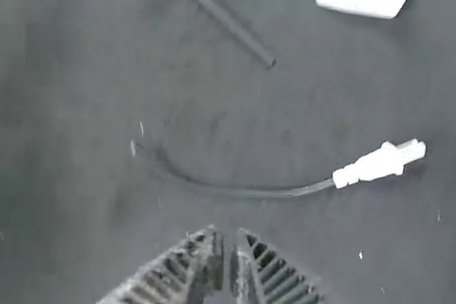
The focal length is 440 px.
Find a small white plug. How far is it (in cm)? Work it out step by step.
Location: (385, 161)
Edge pixels: (335, 171), (425, 151)
Size in pixels = sqrt((425 - 335)**2 + (171 - 151)**2) = 92 px
Physical size ~ 5.5 cm
Depth = focal length * physical size / size in pixels = 440 * 5.5 / 92 = 26.3 cm
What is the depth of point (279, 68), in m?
0.26
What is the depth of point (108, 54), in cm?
26.0
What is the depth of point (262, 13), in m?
0.26
